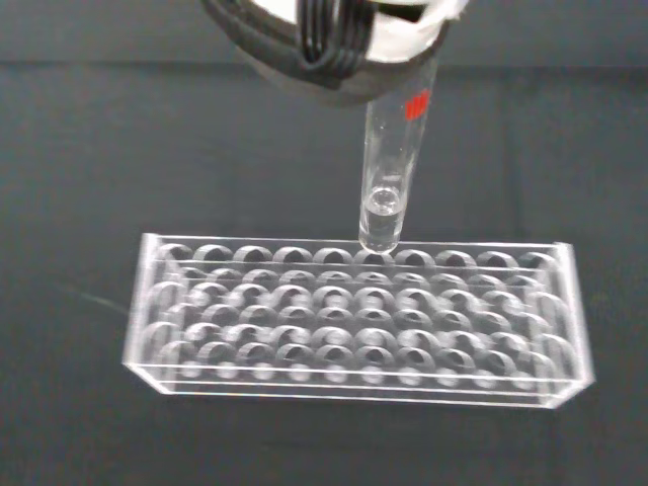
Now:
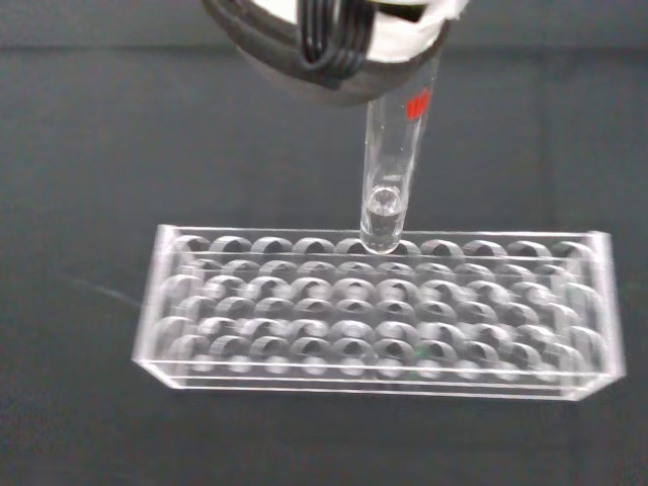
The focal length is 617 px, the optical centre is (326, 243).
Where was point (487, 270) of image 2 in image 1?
[461, 280]
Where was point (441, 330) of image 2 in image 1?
[419, 337]
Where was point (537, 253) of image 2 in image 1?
[506, 264]
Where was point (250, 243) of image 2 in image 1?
[232, 252]
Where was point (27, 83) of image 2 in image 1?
[17, 94]
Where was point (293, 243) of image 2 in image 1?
[273, 252]
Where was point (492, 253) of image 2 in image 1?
[464, 263]
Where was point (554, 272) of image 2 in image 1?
[524, 282]
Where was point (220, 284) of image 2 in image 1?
[204, 291]
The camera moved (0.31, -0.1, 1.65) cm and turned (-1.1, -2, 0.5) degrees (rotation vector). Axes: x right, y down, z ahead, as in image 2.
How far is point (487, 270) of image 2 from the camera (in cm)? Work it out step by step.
Same point in image 1: (461, 280)
Lens distortion: small
With the camera's turn undone = (461, 280) rotated by (1.1, 2, -0.5) degrees = (484, 267)
Parallax in x = 484 - 487 = -3 px, too small to triangulate
Depth ~ 40.9 cm
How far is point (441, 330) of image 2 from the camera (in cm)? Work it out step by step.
Same point in image 1: (419, 337)
Lens distortion: small
With the camera's turn undone = (419, 337) rotated by (1.1, 2, -0.5) degrees = (442, 325)
Parallax in y = 325 - 330 = -5 px, too small to triangulate
Depth ~ 39.5 cm
